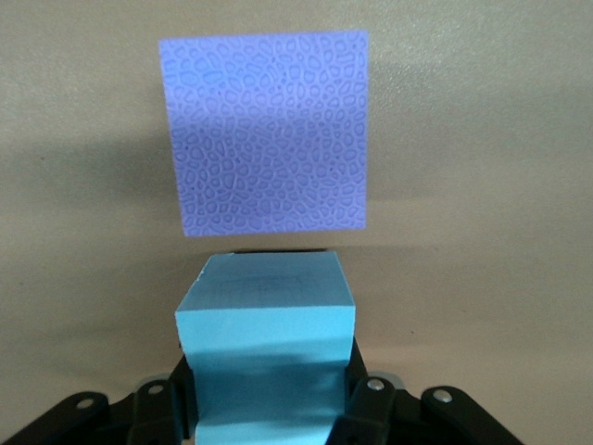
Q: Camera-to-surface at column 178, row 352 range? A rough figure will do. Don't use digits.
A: Twenty centimetres.
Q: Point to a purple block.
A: column 269, row 135
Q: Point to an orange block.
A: Orange block not found.
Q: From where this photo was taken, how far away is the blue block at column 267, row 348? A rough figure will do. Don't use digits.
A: Thirteen centimetres.
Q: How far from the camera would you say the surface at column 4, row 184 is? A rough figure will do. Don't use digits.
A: Seventeen centimetres.
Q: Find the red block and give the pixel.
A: Red block not visible.
